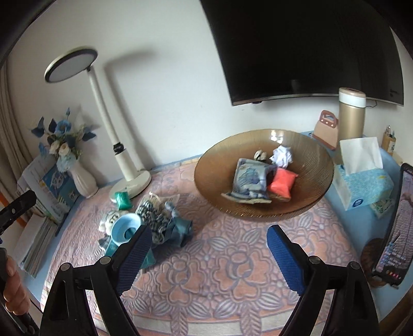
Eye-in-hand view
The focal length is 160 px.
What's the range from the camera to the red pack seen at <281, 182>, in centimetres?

28.6 cm

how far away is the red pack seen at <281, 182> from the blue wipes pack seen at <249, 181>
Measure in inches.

2.7 in

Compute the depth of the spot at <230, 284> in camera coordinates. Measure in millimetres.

194 mm

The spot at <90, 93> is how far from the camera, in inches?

14.4 in

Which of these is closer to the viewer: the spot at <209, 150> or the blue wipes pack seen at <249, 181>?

the blue wipes pack seen at <249, 181>

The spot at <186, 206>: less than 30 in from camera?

yes

